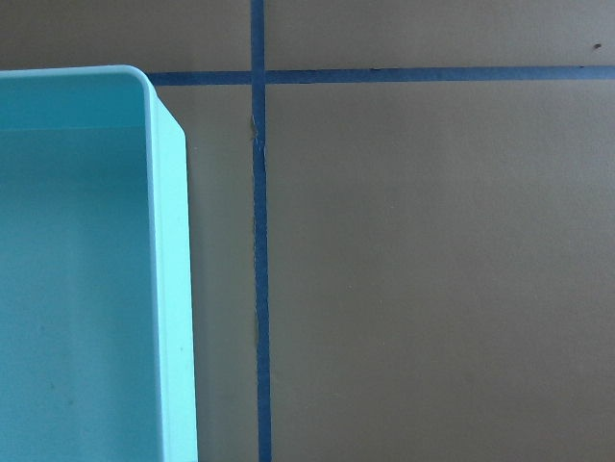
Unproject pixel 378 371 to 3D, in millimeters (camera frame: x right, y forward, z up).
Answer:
(54, 347, -110)

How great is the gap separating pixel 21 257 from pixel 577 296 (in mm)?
431

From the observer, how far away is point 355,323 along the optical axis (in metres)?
0.346

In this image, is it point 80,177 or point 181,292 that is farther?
point 80,177

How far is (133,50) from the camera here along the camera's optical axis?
1.107 feet

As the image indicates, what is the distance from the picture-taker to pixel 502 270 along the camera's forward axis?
0.346 meters

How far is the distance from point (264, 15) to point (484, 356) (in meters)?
0.313

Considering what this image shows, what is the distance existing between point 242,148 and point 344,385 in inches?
7.87

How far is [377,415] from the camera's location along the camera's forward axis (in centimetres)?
34.8

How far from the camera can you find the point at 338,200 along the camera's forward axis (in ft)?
1.125

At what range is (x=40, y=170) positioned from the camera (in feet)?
1.108

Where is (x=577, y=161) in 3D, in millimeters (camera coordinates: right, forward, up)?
(208, 344, 53)

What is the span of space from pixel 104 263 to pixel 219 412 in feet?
0.478

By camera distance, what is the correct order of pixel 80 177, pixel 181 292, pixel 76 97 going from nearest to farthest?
pixel 76 97 < pixel 181 292 < pixel 80 177

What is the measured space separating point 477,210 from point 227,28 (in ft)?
0.777

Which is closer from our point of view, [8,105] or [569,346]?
[8,105]

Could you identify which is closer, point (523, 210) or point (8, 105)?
point (8, 105)

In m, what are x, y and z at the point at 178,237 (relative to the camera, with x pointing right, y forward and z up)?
(-0.087, 0.297, -0.005)

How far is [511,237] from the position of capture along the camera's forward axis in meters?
0.345

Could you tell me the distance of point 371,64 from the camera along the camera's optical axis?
340 millimetres

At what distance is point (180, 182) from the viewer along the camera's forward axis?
1.020ft

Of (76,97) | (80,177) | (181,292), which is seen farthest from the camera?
(80,177)

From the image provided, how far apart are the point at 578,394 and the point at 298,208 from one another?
0.265 meters
